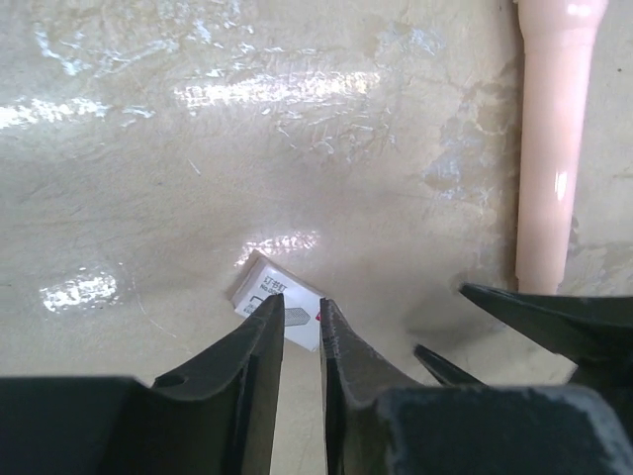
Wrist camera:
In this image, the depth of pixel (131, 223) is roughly 186 millimetres.
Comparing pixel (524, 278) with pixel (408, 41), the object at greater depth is pixel (524, 278).
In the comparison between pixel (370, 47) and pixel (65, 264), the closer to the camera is pixel (65, 264).
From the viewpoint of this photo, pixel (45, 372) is 187 millimetres away.
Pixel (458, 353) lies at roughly 289 millimetres from the camera.
